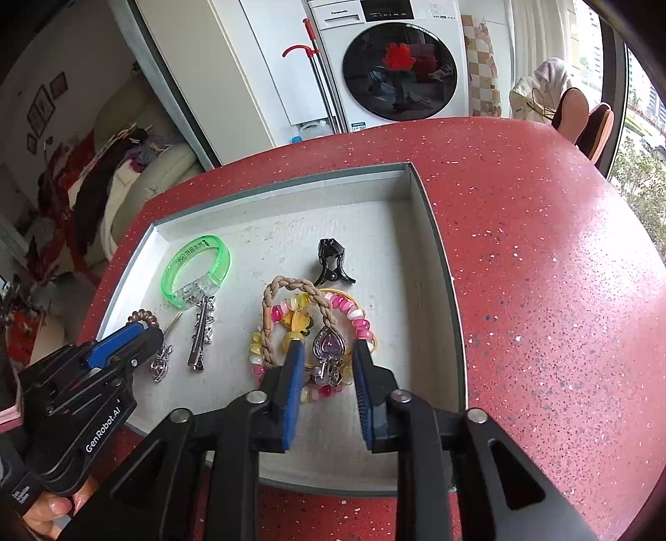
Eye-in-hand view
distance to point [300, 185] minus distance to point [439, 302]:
78 millimeters
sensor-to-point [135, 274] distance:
224 millimeters
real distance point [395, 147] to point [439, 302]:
215 millimeters
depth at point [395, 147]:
258 millimeters
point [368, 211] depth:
202 millimeters
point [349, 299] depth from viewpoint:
147 millimeters
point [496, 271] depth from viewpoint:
146 millimeters
